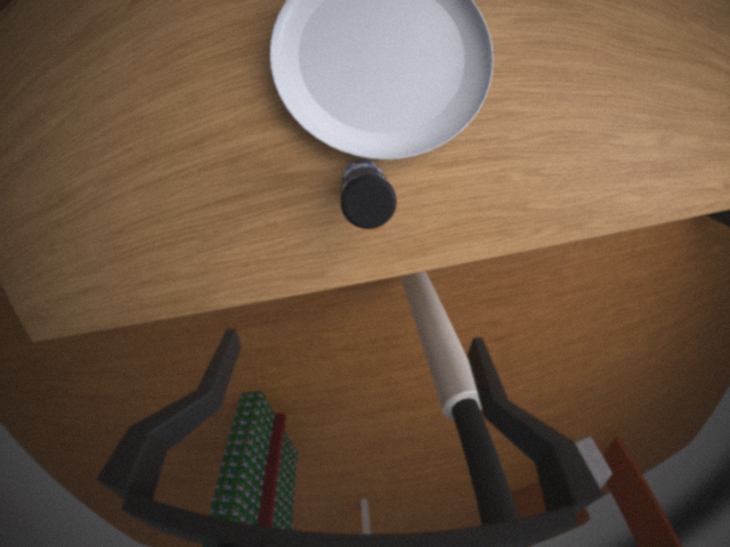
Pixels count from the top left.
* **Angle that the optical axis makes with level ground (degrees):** 63 degrees
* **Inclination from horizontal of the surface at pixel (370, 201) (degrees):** 0 degrees
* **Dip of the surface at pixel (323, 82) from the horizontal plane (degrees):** 0 degrees
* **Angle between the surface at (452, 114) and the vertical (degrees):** 69 degrees
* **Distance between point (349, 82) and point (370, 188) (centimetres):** 17.4 centimeters
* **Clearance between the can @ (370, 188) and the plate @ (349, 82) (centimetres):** 0.5 centimeters
